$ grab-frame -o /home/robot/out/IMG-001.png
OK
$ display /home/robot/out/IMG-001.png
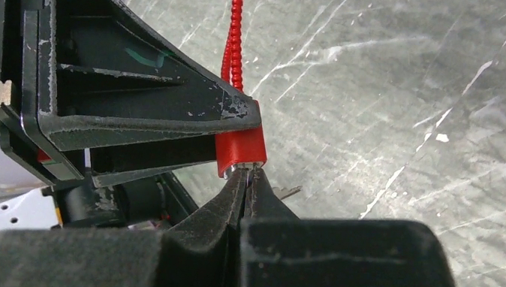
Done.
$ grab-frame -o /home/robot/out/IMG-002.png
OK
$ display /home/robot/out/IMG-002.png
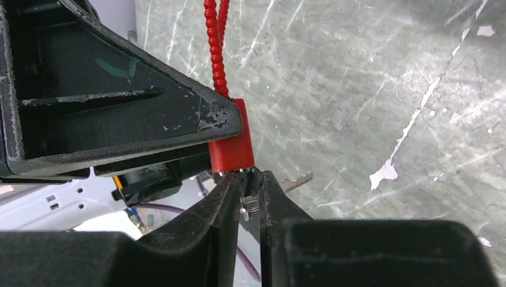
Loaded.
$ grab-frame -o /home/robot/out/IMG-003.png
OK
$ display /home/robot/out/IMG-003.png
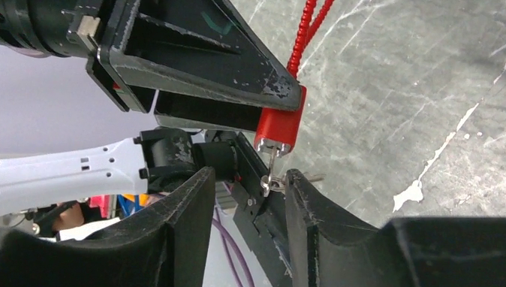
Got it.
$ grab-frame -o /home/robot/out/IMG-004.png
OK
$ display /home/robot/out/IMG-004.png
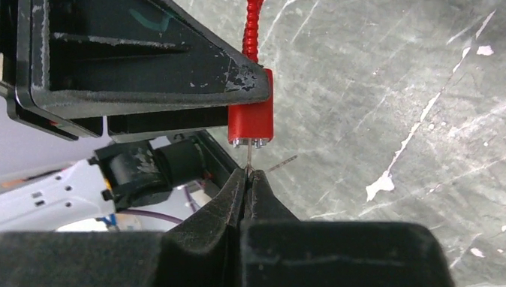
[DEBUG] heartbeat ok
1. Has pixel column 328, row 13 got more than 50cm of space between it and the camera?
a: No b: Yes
a
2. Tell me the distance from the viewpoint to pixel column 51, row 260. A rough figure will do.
3cm.
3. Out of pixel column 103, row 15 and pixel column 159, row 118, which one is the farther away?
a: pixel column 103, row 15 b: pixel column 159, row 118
b
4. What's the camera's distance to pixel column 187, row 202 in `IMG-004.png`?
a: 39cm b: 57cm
b
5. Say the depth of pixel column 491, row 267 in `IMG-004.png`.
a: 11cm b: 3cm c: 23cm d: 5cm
c
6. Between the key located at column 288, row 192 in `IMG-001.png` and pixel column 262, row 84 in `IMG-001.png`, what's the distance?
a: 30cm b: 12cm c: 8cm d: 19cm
b
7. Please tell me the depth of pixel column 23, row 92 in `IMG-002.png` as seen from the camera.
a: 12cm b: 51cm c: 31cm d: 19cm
a
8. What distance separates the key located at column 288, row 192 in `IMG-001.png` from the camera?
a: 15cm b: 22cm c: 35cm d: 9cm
c
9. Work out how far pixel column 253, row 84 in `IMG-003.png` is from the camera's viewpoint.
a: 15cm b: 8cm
a
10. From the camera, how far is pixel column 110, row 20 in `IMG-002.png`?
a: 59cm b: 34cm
a
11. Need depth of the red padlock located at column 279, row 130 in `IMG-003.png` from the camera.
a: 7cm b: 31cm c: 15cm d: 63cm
c
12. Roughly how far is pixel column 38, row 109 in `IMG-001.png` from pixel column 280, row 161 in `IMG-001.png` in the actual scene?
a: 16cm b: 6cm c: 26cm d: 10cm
c
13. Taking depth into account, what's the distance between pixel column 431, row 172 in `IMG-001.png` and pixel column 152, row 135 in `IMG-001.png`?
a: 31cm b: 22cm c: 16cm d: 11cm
b
